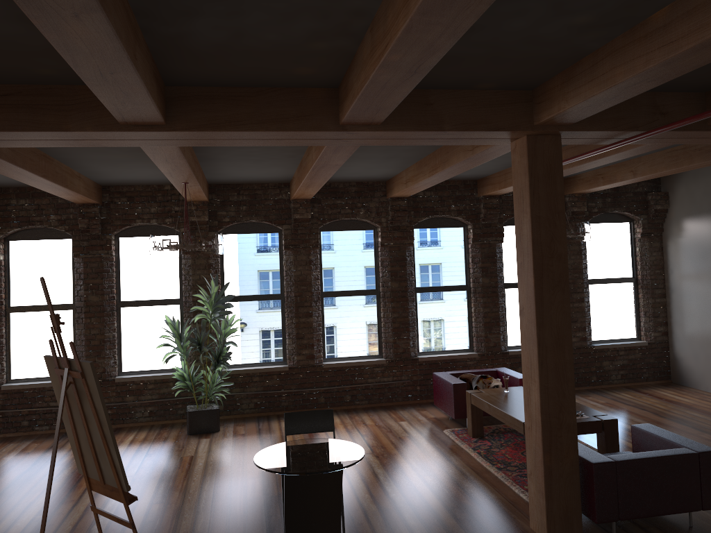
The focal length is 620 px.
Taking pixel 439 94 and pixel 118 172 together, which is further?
pixel 118 172

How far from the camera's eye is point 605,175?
8772 millimetres

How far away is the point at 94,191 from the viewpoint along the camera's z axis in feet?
26.9

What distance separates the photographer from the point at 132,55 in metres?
2.91

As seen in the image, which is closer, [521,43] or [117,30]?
[117,30]

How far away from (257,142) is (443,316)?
582 cm

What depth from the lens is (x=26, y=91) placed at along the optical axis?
3983 mm

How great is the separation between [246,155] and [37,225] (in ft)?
12.1

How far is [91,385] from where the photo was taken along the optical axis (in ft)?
13.6

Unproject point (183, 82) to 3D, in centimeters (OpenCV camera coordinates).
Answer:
(-114, -103, 407)

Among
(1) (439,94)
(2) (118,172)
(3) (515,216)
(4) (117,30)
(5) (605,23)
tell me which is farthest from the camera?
(2) (118,172)

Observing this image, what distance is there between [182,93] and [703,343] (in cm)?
872

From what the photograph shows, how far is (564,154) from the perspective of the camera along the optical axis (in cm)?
702

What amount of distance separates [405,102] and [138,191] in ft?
18.2

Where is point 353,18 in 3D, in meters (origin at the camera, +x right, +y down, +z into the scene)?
(-0.01, -1.12, 3.13)

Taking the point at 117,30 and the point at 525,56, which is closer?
the point at 117,30

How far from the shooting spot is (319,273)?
9344 millimetres

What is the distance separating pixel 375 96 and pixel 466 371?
5777 millimetres

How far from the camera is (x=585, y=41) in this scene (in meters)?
3.60

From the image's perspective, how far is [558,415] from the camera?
15.2ft

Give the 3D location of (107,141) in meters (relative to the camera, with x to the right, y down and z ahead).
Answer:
(-1.76, -0.69, 4.36)

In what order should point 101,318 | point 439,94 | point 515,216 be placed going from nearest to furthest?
1. point 439,94
2. point 515,216
3. point 101,318

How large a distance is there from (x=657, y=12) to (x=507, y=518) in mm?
3968
